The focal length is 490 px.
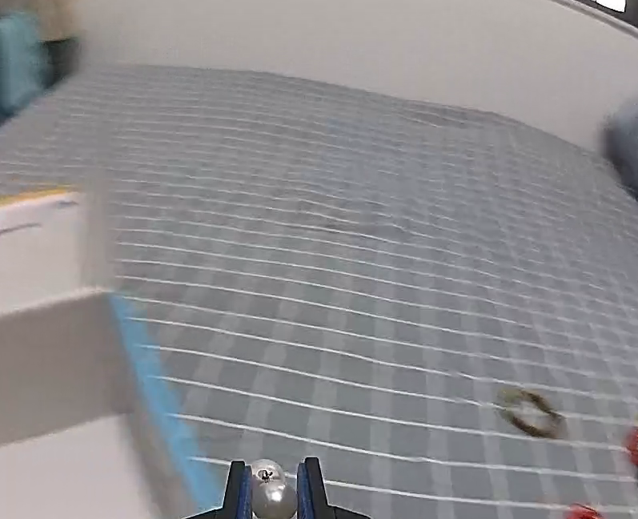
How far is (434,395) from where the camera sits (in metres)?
0.425

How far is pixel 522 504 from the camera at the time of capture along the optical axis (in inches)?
12.91

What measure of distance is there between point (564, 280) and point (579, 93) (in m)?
0.721

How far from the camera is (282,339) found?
1.504 ft

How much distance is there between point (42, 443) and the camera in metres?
0.306

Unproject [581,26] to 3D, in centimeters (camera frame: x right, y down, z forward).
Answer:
(66.6, -62.4, 102.6)

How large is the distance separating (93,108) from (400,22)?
2.400 feet

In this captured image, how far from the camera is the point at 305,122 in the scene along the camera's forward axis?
1.007 m

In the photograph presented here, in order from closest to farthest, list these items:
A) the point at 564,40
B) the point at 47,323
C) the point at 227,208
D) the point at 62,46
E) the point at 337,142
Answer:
1. the point at 47,323
2. the point at 227,208
3. the point at 337,142
4. the point at 564,40
5. the point at 62,46

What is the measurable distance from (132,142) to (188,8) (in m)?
0.492

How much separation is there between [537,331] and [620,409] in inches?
5.52

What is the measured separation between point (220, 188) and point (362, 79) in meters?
0.610

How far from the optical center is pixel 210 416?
0.360 metres

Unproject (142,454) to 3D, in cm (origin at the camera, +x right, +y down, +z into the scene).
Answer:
(-12.8, 13.8, 31.9)

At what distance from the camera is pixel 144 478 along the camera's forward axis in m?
0.302

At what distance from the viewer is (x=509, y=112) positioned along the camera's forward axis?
117.5 centimetres

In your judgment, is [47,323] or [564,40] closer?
[47,323]

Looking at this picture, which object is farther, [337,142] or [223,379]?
[337,142]

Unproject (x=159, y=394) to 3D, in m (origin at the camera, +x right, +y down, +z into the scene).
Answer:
(-0.080, 0.066, 0.232)

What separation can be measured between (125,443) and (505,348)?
39.6 centimetres

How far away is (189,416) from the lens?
35.7cm

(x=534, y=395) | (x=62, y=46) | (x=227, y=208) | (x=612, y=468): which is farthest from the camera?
(x=62, y=46)

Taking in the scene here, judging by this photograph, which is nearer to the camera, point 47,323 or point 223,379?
point 47,323
